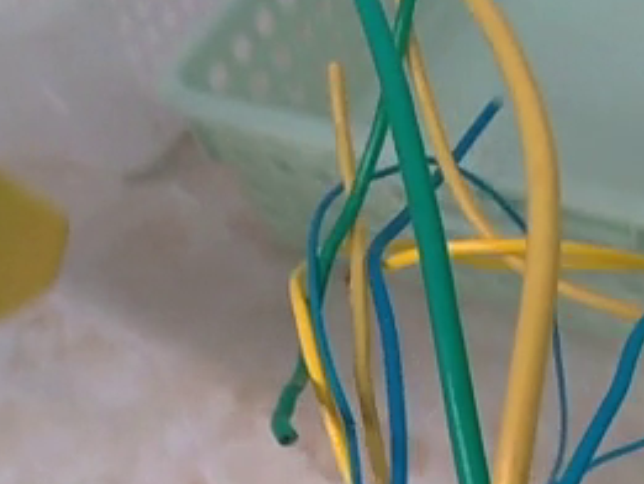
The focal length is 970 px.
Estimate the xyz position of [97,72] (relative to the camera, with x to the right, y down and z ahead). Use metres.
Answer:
(-0.073, -0.055, 0.353)

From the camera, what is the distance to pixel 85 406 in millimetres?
351

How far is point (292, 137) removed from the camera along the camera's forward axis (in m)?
0.29

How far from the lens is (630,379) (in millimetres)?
292

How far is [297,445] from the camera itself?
0.32 m

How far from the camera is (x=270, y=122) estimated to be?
294 millimetres

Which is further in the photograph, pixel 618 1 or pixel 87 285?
pixel 618 1

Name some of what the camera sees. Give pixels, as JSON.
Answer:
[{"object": "cables", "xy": [437, 265]}]

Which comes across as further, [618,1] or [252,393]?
[618,1]

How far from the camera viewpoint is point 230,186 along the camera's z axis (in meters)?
0.41

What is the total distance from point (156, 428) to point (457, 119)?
0.17 metres

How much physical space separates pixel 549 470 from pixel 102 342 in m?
0.17

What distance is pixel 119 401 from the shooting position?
349mm

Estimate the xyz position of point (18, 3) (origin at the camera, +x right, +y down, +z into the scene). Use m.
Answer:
(-0.145, -0.114, 0.525)

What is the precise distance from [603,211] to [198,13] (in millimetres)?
190

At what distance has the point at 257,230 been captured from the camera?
38.7 centimetres

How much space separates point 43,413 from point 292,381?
3.96 inches
